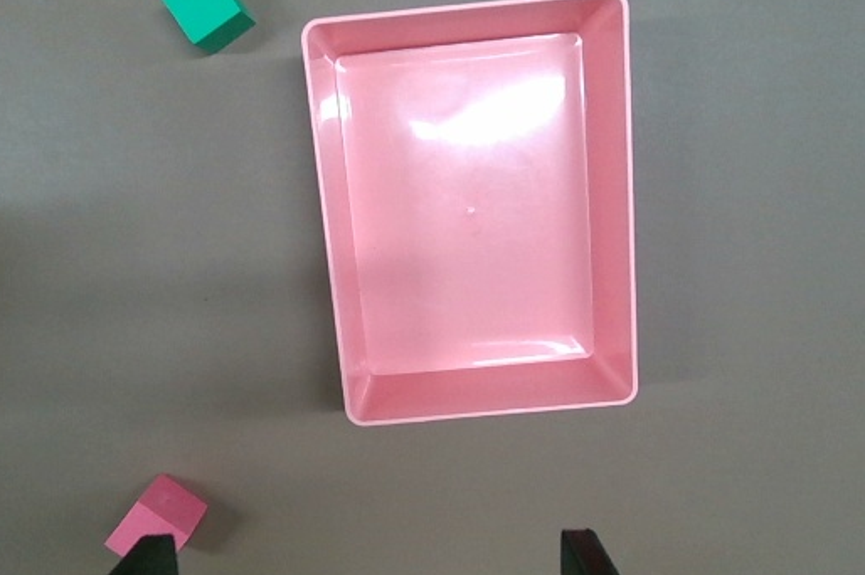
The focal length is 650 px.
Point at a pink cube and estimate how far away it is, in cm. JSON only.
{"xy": [167, 510], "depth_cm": 62.6}
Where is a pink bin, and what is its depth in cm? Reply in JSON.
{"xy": [473, 158], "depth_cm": 59.0}
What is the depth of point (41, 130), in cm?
59.4
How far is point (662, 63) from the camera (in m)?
0.570
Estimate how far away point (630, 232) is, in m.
0.507
